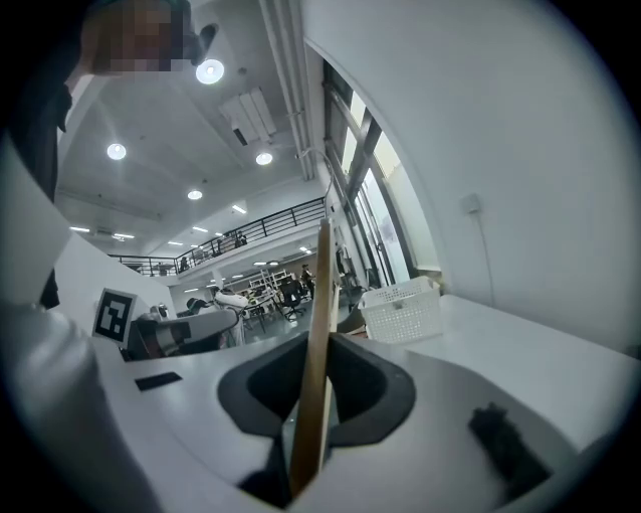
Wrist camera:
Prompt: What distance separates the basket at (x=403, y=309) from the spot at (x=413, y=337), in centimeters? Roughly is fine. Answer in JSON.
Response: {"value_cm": 16}

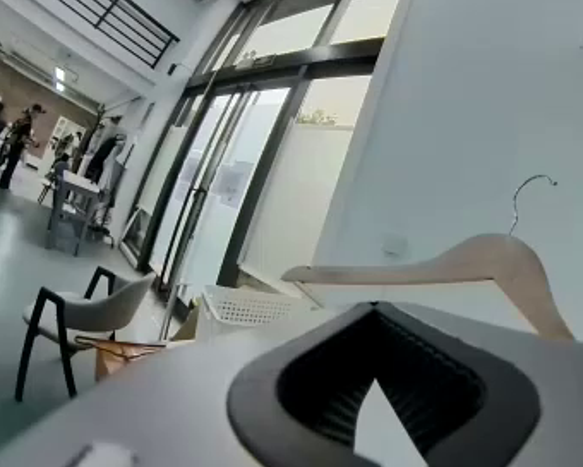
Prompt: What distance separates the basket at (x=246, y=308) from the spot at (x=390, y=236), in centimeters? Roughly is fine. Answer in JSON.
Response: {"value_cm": 64}

